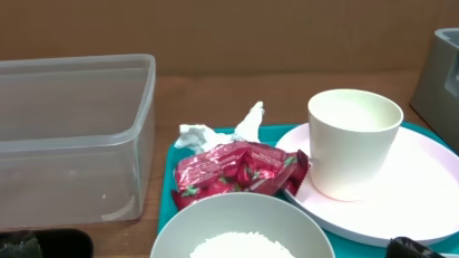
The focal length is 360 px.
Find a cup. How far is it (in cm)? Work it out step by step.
Location: (354, 116)
Endpoints: (355, 89), (355, 199)
Span in the image = 199 − 89 = 110 px
True span ≈ 10.1 cm
Distance from the camera = focal length × true span ÷ span in the image = 360 × 10.1 ÷ 110 = 33.1 cm
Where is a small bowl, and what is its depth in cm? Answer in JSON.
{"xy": [243, 212], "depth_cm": 28.5}
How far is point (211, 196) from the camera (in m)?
0.286
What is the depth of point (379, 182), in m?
0.355
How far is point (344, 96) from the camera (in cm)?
33.7
